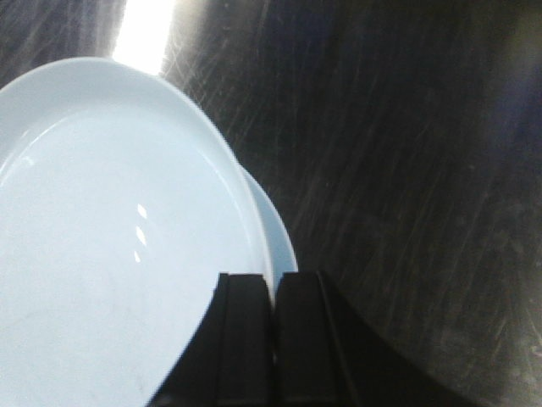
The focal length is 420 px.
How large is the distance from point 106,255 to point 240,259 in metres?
0.06

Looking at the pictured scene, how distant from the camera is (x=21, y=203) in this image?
173 mm

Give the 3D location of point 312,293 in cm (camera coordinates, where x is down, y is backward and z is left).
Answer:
(2.4, -10.1, -1.0)

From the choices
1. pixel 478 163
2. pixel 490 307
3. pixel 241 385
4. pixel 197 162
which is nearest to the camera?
pixel 241 385

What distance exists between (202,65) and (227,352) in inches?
7.62

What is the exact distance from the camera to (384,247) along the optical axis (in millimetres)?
213

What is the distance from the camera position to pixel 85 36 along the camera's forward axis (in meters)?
0.25

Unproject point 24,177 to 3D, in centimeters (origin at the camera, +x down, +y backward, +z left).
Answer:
(-0.6, -17.5, 10.0)

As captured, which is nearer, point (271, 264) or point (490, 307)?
point (271, 264)

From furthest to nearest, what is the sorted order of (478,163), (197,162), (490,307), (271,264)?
(478,163), (490,307), (197,162), (271,264)

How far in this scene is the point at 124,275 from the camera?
6.33 inches

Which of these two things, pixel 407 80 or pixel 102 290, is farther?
pixel 407 80

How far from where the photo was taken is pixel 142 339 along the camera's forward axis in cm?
15.5

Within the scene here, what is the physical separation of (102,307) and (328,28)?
193 mm

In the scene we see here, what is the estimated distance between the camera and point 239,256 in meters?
0.14

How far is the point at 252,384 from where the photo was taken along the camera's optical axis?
75 millimetres

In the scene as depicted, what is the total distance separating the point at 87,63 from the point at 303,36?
135 mm

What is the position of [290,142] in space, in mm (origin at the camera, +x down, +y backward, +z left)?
(-27, -229, -12)

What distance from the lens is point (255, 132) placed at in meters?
0.23

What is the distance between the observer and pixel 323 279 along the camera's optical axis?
10.7cm

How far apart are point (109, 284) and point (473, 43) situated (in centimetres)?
23.2

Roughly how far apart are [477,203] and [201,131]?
0.15 m

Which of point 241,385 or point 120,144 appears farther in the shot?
point 120,144
